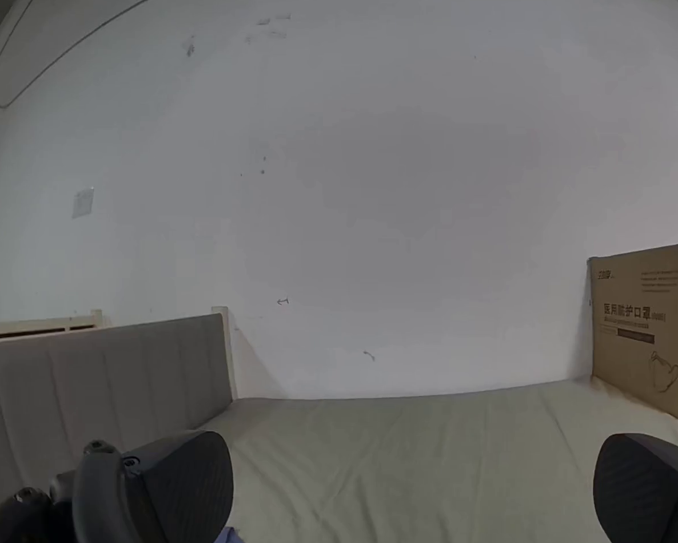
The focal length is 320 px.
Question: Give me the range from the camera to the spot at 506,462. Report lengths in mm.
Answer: Around 582 millimetres.

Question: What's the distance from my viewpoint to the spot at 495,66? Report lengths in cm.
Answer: Depth: 116.7 centimetres.

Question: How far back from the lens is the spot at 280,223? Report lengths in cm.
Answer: About 134.2 centimetres.

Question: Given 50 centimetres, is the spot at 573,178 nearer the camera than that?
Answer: no

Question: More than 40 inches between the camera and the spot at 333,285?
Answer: yes

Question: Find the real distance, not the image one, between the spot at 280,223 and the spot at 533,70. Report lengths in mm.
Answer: Approximately 1340 millimetres.

